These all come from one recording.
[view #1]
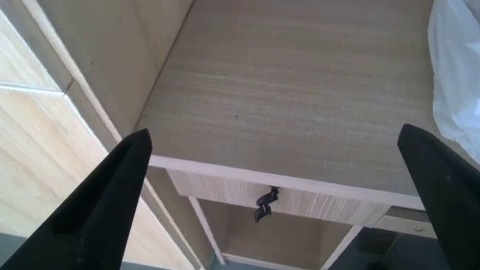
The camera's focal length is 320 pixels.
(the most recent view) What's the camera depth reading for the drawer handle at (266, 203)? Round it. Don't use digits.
Thirty-nine centimetres.
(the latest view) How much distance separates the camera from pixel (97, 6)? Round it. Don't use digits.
Thirty centimetres.
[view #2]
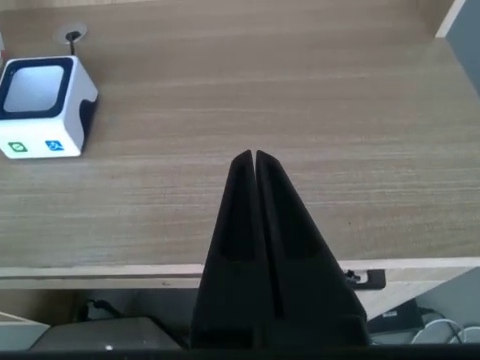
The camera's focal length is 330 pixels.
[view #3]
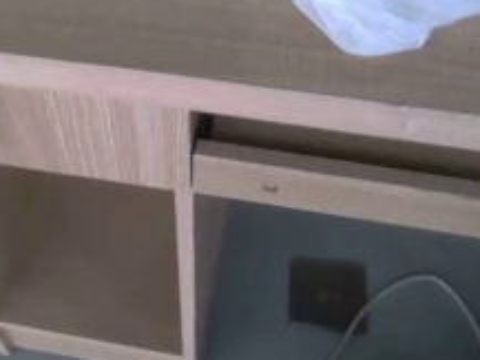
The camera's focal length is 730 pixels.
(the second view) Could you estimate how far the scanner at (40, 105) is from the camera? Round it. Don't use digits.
Thirty-seven centimetres.
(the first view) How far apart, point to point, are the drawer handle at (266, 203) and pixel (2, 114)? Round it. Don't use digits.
Thirty centimetres.
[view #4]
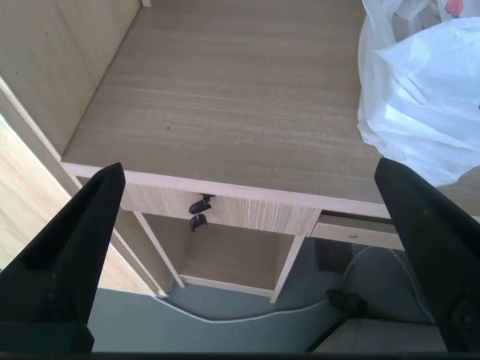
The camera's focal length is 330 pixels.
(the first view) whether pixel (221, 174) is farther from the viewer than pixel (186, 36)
No.
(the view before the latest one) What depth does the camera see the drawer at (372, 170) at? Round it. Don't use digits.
Fifty centimetres.
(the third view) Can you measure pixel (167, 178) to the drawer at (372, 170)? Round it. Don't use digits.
Fourteen centimetres.
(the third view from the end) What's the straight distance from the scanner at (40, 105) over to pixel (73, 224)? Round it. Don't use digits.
Fifteen centimetres.
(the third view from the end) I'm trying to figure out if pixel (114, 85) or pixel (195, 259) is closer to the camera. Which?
Pixel (195, 259).
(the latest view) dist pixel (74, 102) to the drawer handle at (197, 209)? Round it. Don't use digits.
Twenty-one centimetres.
